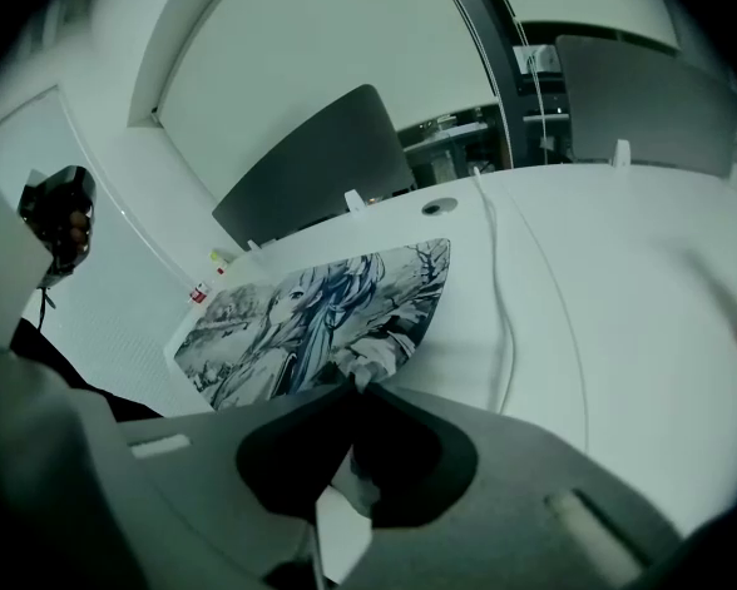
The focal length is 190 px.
How much greater is the camera distance to the round grommet at x=439, y=206 than to the spot at pixel x=528, y=397 (inches)? No need to be exact. Number only.
=> 8
I'm trying to figure out if the spot at pixel x=312, y=242 or the spot at pixel x=410, y=363 is closer to the camera. Which?
=> spot at pixel x=410, y=363
What's the z-distance of the spot at pixel x=311, y=259 from the camera (inches)? No need to be exact. Number only.
=> 15
Please compare the spot at pixel x=530, y=382 and the spot at pixel x=236, y=135 and say which is nearer to the camera.
=> spot at pixel x=530, y=382
